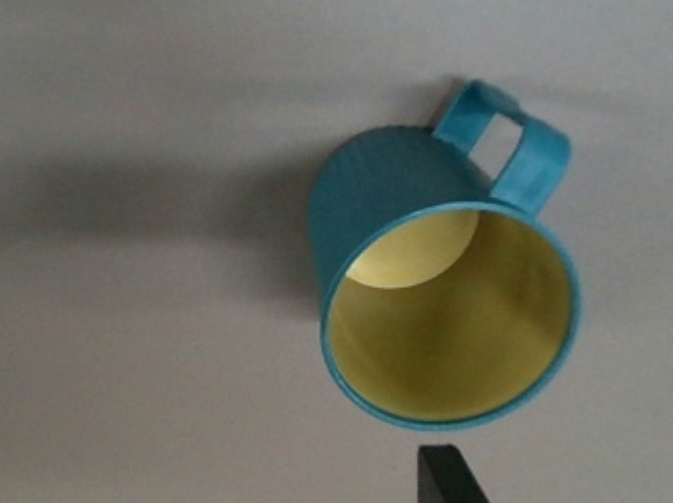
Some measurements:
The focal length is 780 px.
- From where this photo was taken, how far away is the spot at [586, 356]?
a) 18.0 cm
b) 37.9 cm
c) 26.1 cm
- b
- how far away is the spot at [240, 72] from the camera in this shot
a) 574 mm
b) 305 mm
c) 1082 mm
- b
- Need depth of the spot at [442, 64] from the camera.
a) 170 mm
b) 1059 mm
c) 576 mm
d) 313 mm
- d
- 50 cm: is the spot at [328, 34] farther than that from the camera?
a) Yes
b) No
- b
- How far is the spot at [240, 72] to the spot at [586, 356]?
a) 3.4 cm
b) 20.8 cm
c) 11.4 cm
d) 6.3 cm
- b
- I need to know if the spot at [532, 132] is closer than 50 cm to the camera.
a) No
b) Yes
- b
